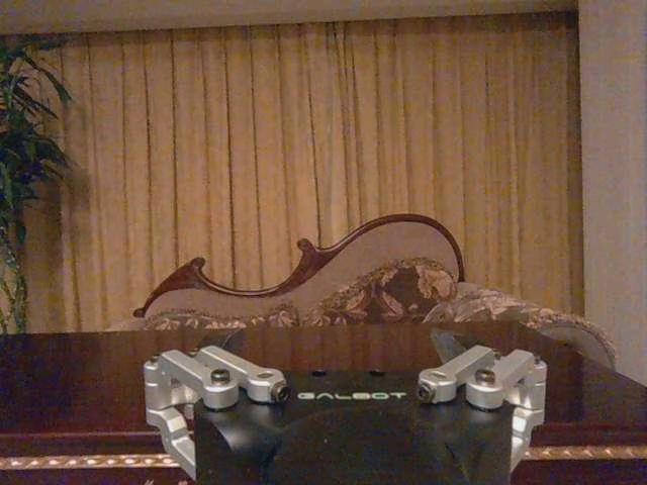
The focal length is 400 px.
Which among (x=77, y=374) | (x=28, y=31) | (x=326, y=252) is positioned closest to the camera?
(x=77, y=374)

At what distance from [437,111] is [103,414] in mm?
2539

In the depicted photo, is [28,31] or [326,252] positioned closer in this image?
[326,252]

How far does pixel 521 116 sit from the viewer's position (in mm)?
2532

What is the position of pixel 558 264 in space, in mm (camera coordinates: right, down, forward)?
(1568, 122, 2565)

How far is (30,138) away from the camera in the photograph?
6.444 feet

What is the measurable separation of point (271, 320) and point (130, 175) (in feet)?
4.916

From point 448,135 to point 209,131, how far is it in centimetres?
154.1

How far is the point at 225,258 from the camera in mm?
2585

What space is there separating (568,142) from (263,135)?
1970 millimetres

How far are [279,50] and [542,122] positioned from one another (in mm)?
1759

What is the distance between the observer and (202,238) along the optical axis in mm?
2584

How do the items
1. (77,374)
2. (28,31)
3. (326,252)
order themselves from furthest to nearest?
(28,31)
(326,252)
(77,374)

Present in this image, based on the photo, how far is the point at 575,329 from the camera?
45.68 inches

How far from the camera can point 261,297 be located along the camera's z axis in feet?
6.632

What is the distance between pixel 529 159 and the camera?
8.334 ft

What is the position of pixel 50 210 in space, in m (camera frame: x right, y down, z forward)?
(-1.765, -0.230, 2.570)

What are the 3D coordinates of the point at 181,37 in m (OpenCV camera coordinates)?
(-0.887, -1.344, 2.530)

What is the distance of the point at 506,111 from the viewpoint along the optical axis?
8.313 ft

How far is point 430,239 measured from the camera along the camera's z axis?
2.001 meters

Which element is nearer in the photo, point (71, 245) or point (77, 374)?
point (77, 374)

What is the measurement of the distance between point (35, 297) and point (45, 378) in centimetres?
246.1

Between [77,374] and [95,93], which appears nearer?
[77,374]
